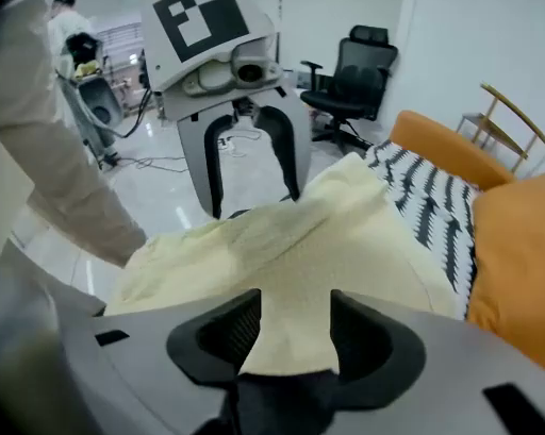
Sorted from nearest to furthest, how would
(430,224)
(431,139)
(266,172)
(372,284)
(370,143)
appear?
(372,284) → (430,224) → (431,139) → (266,172) → (370,143)

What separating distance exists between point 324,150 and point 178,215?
4.222ft

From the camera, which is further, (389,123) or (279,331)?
(389,123)

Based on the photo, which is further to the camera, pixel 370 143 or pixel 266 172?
pixel 370 143

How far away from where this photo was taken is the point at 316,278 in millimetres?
171

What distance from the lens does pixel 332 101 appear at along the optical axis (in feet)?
3.097

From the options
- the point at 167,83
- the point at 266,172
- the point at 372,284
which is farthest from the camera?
the point at 266,172

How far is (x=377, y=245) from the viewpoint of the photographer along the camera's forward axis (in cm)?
19.1

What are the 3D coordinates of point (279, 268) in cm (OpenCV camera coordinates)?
(0.7, 6.0, 18.5)

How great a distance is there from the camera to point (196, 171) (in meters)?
0.132

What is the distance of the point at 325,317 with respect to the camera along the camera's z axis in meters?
0.149

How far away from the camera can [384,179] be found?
1.043 feet

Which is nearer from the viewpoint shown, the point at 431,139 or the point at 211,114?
the point at 211,114

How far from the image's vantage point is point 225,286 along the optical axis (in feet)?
0.493

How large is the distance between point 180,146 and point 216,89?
1651 mm

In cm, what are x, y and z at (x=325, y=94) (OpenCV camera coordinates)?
(43.0, -107.7, 113.2)

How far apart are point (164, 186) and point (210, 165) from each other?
113.5 cm

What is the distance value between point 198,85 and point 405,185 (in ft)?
1.330

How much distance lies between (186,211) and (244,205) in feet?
1.083

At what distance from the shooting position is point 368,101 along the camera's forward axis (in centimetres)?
95.8

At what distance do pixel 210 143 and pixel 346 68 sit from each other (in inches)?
67.56

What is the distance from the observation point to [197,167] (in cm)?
13.1

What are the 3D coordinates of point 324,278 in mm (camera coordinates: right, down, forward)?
(56, 68, 167)
